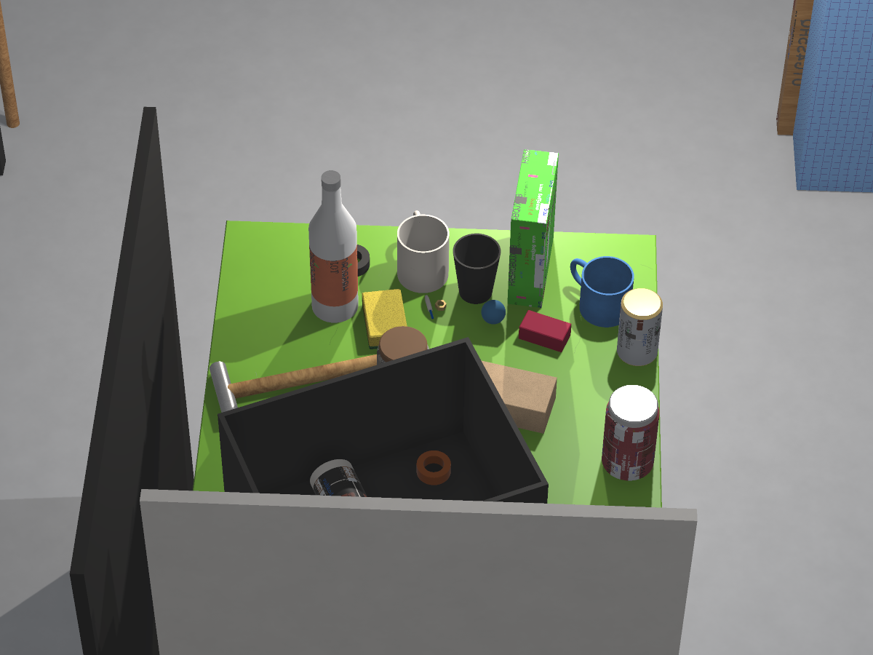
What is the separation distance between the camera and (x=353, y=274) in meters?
4.204

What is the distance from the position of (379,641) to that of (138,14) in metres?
2.512

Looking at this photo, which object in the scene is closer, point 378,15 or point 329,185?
point 329,185

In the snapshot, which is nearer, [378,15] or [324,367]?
[324,367]

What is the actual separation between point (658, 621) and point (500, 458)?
16.43 inches

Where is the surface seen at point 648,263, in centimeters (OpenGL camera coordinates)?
(35.2, 10.6, -435.5)

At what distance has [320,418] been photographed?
395.0cm

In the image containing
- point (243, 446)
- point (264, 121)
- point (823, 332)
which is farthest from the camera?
point (264, 121)

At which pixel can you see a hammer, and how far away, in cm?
[281, 380], 415.5 cm

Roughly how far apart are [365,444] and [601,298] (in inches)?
18.49

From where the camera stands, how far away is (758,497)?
5017 millimetres

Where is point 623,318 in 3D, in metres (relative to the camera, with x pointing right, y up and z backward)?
(0.296, 0.014, -4.142)

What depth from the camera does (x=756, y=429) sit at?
5125 millimetres

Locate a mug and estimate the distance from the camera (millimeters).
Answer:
(602, 288), 4313 millimeters

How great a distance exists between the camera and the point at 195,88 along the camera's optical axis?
18.809 ft

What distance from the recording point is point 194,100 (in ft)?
18.726

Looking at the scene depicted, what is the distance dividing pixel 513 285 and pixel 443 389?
0.313 m

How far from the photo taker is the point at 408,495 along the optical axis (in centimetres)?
403.5

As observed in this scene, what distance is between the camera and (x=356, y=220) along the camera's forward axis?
17.980 feet
